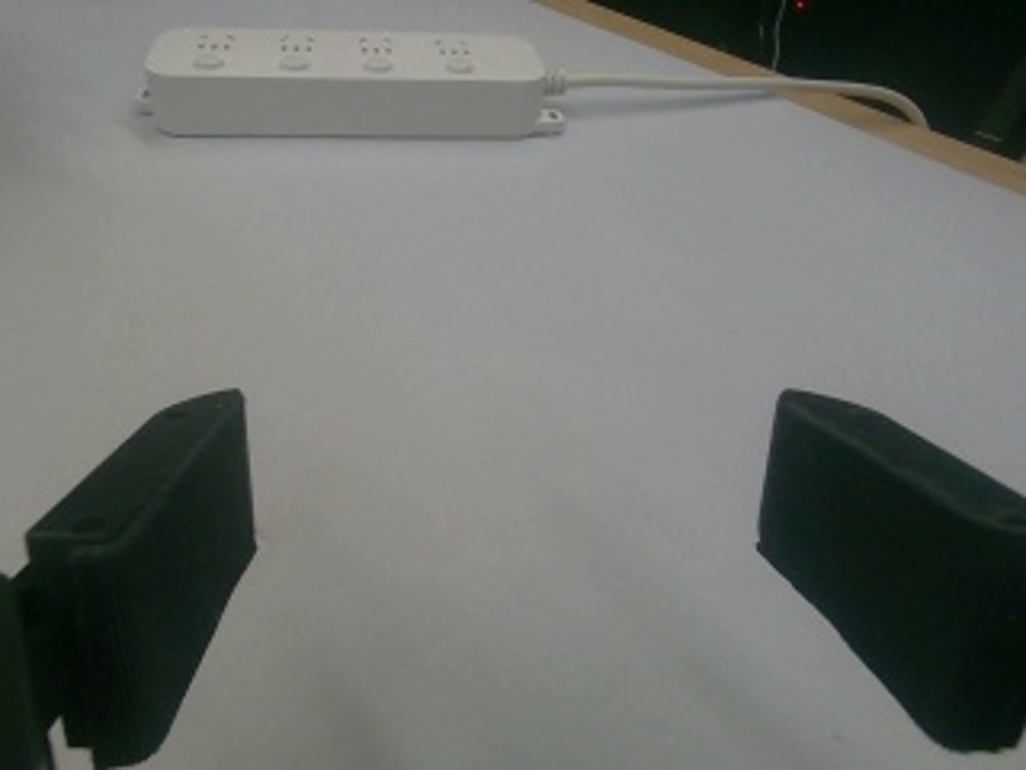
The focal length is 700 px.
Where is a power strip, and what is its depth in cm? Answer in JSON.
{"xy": [238, 81], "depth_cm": 34.0}
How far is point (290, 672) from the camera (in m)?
0.165
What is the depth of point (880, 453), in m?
0.080
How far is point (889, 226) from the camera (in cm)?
33.4
